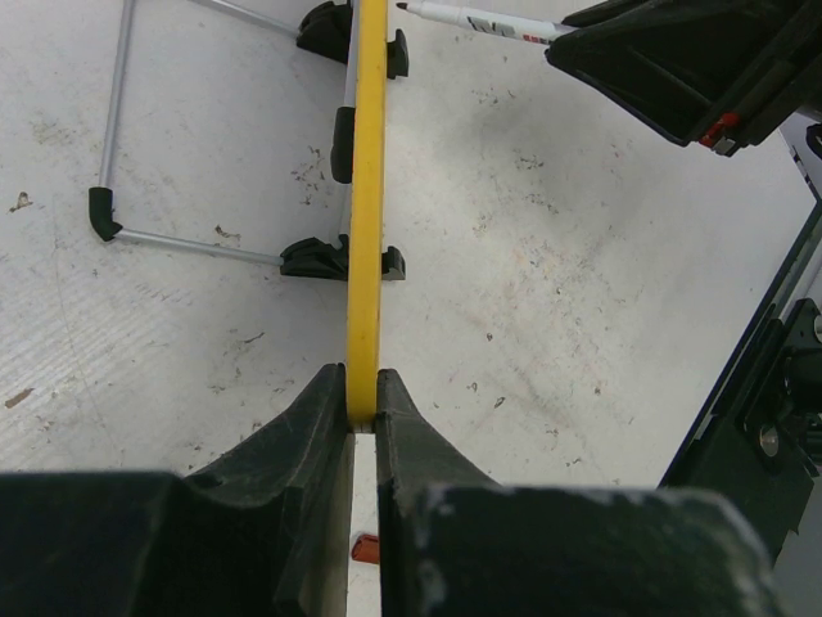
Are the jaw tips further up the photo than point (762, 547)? yes
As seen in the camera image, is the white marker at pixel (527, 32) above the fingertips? yes
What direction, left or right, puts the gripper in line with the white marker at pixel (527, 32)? right
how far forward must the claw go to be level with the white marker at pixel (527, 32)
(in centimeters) 20.2 cm
